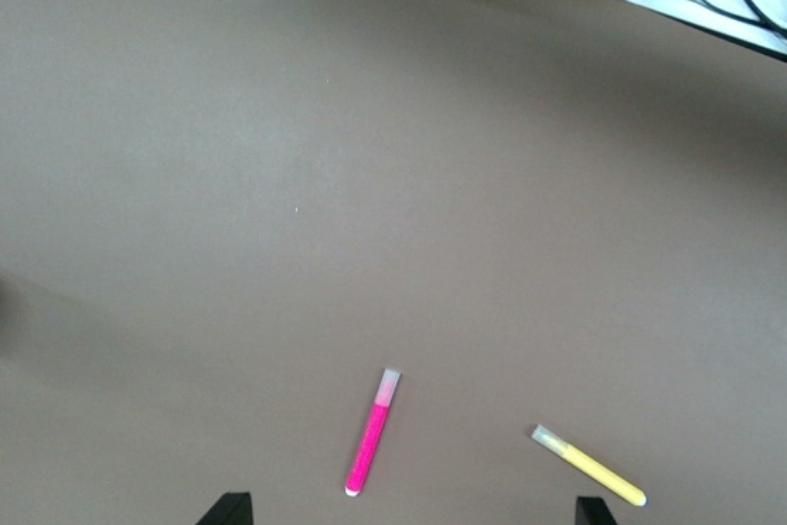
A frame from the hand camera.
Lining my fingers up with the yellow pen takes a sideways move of 0.148 m to the right.
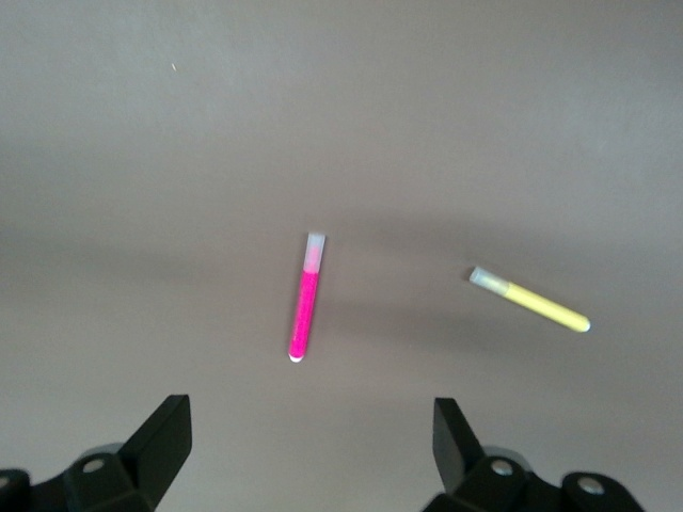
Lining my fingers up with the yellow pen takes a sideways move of 0.195 m to the right.
